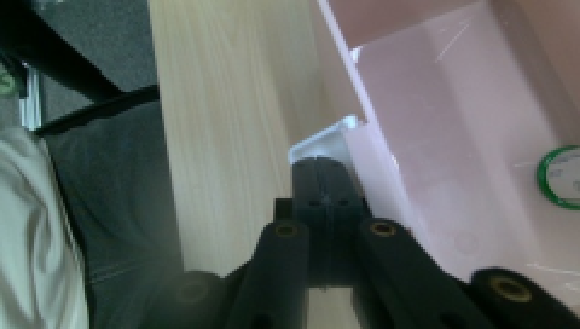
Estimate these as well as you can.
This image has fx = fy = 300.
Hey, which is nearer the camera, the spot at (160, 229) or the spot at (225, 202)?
the spot at (225, 202)
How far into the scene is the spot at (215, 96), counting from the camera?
24.0 cm
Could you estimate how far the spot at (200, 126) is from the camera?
23.9 cm
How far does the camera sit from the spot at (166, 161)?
31.4 cm
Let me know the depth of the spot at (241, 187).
22.6 cm
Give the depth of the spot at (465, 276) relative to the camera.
19.0 cm
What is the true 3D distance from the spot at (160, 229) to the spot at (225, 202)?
13.7 cm
